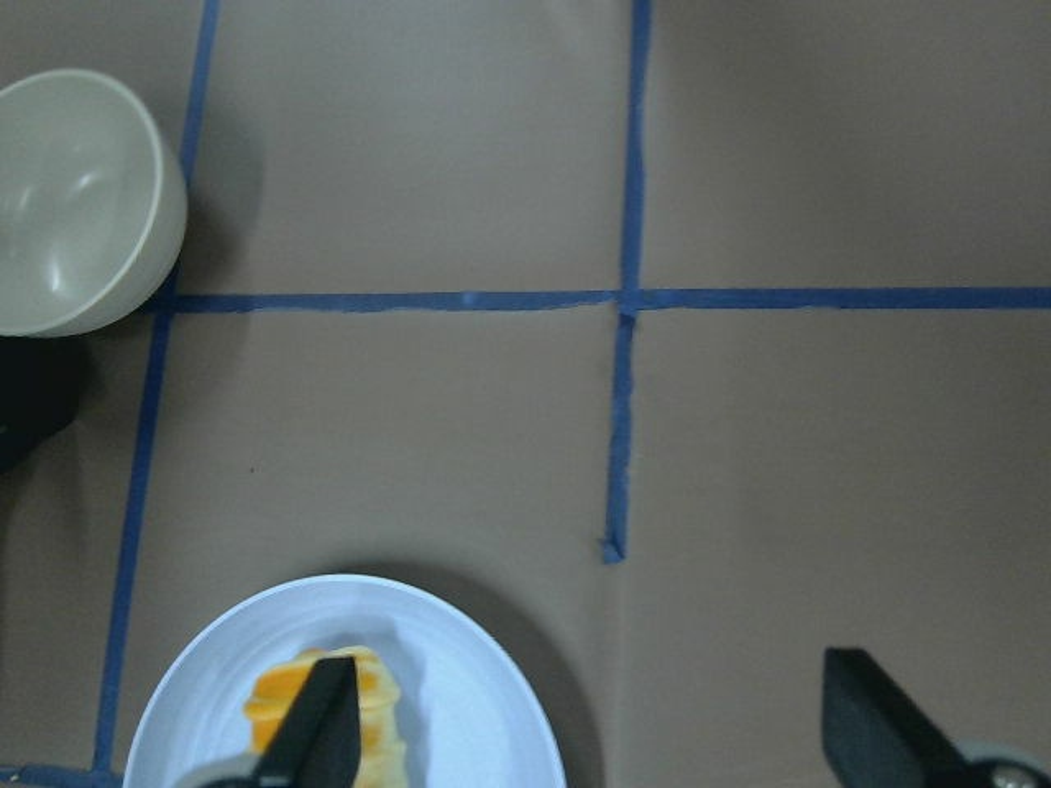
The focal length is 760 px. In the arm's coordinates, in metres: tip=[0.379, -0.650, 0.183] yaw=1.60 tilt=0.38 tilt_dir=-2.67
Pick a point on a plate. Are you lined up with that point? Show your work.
Plate: at (472, 723)
Where the gripper would land: (631, 625)
Error right in the image ≈ -0.072 m
Error up in the image ≈ -0.040 m
Image right, in the arm's axes = (cos(yaw), sin(yaw)) = (cos(1.60), sin(1.60)) = (-0.029, 1.000)
Image up, in the arm's axes = (-sin(yaw), cos(yaw)) = (-1.000, -0.029)
Move = error right · image right + error up · image up = -0.072 · (-0.029, 1.000) + (-0.040) · (-1.000, -0.029) = (0.042, -0.071) m
Target = tip + move = (0.379, -0.650) + (0.042, -0.071) = (0.421, -0.721) m
Length of the move = √(0.042² + (-0.071)²) = 0.082 m
Lined up (within 0.02 m)? 0.082 ≥ 0.02, so no
